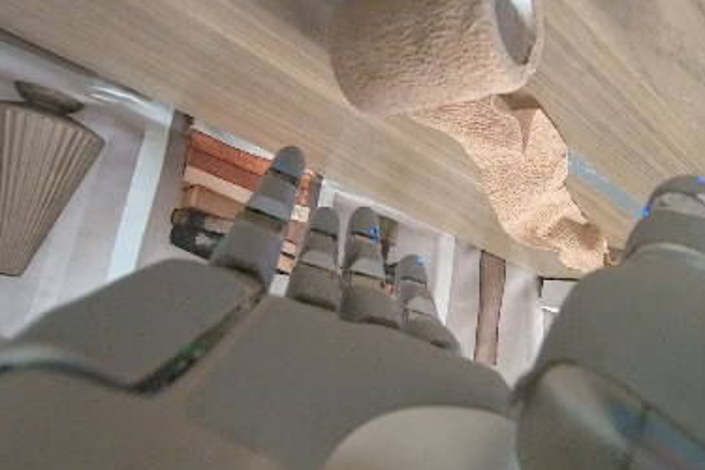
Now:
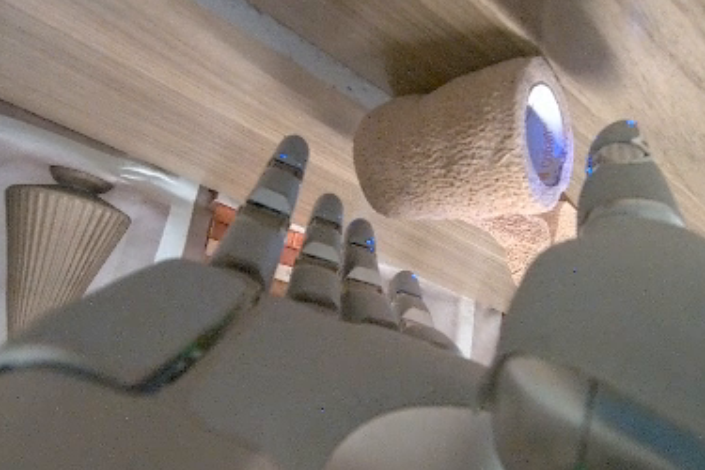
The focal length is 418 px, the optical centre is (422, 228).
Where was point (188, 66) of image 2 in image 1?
out of view
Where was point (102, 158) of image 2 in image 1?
[70, 76]
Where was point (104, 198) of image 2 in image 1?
[75, 118]
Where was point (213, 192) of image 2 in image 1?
[188, 118]
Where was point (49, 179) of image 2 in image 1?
[15, 95]
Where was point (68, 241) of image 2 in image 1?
[41, 161]
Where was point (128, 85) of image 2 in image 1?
out of view
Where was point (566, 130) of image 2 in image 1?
[537, 15]
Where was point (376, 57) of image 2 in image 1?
out of view
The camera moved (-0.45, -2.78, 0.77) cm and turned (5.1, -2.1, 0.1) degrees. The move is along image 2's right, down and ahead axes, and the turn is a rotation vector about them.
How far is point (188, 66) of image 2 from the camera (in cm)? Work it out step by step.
In image 1: out of view, so can't triangulate
Depth by eye ≈ 21.2 cm
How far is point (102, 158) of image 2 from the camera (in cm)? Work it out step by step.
In image 1: (70, 76)
Lens distortion: small, but non-square pixels can throw off triangulation
Depth by eye ≈ 34.8 cm
